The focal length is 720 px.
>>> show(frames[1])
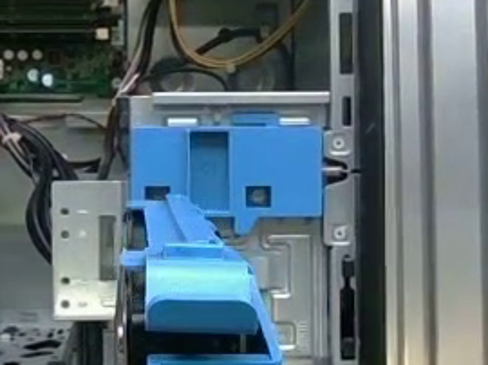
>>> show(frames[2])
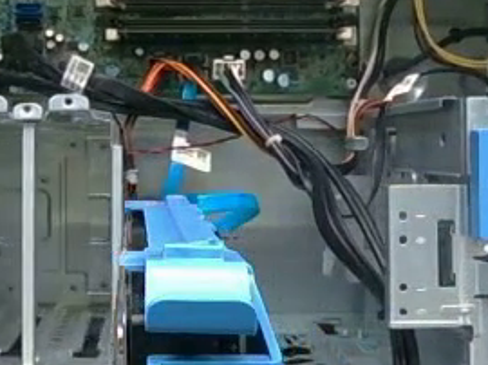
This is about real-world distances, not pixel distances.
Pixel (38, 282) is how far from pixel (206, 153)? 0.142m.
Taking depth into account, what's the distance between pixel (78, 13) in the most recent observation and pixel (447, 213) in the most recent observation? 0.248m.
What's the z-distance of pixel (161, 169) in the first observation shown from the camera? 0.302m.
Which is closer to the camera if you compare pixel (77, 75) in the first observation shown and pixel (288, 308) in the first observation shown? Pixel (288, 308) in the first observation shown.
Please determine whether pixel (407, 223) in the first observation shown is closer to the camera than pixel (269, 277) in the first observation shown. No.
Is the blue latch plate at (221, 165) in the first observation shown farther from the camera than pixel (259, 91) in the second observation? No.
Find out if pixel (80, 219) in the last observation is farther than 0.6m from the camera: No.
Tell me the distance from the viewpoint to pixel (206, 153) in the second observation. 0.409m.
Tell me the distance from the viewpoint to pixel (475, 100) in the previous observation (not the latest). 0.508m.
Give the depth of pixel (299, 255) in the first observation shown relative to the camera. 0.321m.
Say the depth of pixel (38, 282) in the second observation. 0.450m.
